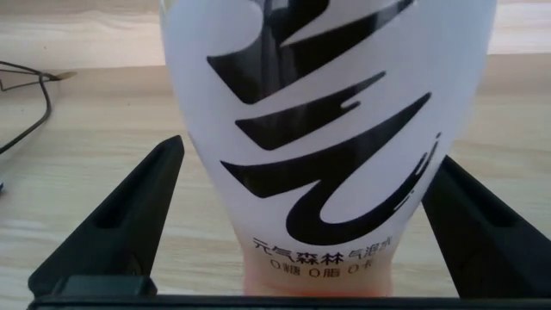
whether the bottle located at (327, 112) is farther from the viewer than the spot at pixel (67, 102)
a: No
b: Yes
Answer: a
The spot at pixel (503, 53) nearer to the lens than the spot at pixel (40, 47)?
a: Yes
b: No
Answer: a
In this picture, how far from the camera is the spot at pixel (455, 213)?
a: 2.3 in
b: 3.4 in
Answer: b
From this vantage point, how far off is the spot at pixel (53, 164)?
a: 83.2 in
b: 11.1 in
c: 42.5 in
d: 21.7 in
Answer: b
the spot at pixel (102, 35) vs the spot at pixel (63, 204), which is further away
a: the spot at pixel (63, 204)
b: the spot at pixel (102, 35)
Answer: b
